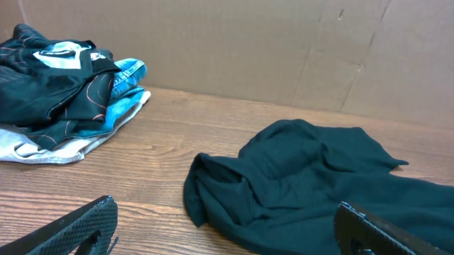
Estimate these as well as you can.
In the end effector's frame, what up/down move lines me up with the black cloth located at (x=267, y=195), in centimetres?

The gripper should go 15.4 cm down.

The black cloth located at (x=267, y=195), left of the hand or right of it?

Right, I think.

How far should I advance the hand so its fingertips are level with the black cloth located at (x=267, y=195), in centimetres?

Around 17.8 cm to go.

